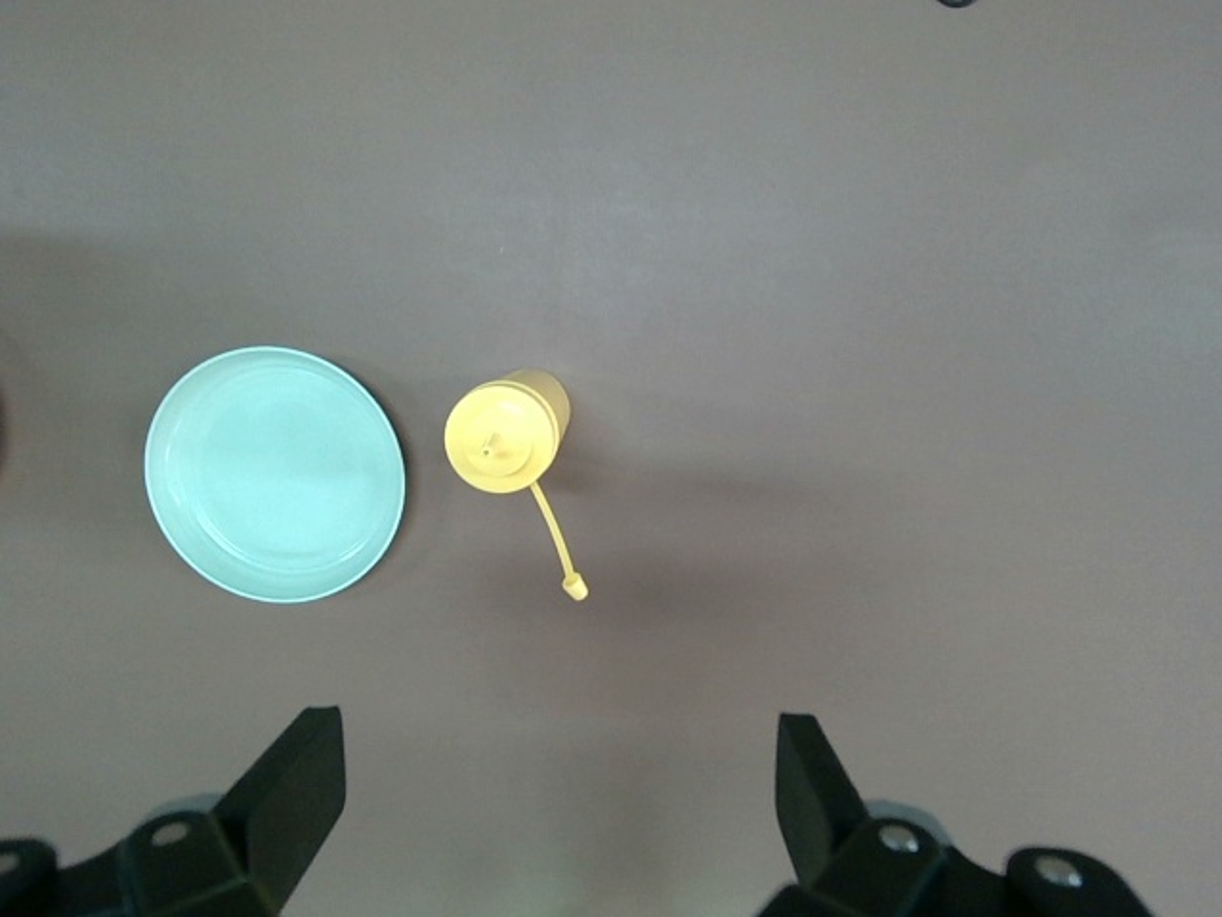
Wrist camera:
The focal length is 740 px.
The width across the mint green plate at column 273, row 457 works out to twenty centimetres.
